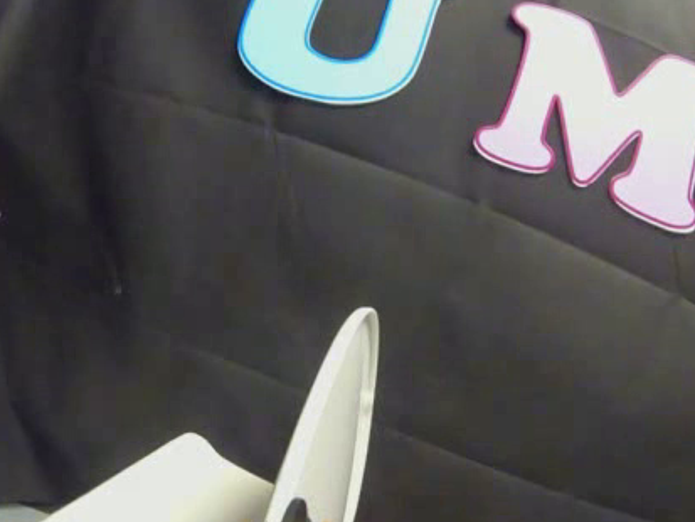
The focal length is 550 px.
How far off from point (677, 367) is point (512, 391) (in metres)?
0.26

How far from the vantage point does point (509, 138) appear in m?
0.71

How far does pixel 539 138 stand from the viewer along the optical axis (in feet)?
2.32

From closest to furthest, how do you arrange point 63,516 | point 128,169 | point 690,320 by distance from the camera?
point 63,516
point 690,320
point 128,169

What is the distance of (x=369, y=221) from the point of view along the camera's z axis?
2.428ft

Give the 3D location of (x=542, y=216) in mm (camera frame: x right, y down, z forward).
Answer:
(262, -72, 707)

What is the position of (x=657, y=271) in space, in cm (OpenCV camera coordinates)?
(43.3, 0.6, 68.5)

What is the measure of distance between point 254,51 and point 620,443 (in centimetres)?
84.4

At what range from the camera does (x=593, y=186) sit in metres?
0.70

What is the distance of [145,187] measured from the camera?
0.79 m

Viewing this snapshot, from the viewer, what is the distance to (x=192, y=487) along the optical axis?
0.42 metres

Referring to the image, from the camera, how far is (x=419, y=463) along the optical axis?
0.73 meters

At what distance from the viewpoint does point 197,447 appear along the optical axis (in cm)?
48.8

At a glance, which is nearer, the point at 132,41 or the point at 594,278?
the point at 594,278

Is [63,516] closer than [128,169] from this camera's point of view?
Yes

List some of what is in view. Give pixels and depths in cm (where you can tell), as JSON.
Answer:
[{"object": "white toilet lid", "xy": [337, 416]}, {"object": "black cloth wall", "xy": [546, 411], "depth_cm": 70.7}]

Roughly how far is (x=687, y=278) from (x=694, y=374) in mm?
159

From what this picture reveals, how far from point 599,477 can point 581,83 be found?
0.65m
